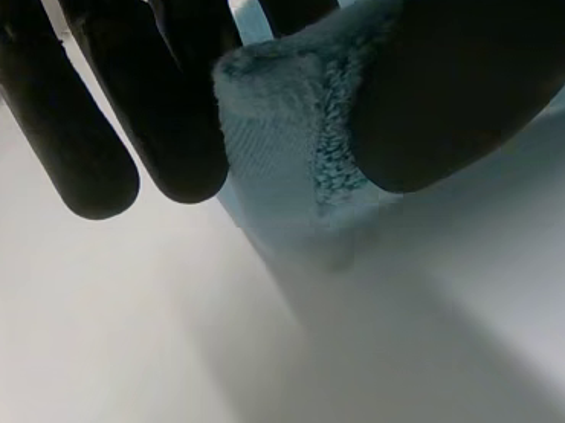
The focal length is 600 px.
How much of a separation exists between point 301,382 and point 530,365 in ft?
0.296

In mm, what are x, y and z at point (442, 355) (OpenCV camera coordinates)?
(58, 52, 219)

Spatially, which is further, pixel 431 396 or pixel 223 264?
pixel 223 264

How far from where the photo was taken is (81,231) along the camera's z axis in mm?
426

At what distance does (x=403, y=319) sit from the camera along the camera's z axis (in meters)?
0.236

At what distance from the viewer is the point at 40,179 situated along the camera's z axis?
52.2 centimetres

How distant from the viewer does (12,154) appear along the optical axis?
593mm

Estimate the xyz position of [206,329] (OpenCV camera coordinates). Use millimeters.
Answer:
(-38, 58, 296)

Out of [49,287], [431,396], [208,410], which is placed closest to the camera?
[431,396]

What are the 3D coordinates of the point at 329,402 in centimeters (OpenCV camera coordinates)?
(1.8, 7.5, 23.6)

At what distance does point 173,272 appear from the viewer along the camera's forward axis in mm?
337

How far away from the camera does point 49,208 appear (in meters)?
0.481

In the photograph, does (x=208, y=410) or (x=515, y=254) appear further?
(x=208, y=410)

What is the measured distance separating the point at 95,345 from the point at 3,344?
10.4 cm

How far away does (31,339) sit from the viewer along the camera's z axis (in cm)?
38.6

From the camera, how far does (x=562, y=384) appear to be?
192 mm

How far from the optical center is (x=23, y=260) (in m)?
0.455

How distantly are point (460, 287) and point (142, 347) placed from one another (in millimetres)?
173

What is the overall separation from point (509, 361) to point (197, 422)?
13.9cm

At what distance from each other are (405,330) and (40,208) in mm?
361

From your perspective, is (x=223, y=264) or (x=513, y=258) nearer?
(x=513, y=258)

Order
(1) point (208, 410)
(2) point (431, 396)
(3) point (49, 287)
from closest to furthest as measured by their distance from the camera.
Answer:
(2) point (431, 396), (1) point (208, 410), (3) point (49, 287)

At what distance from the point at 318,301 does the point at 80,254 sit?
212 mm
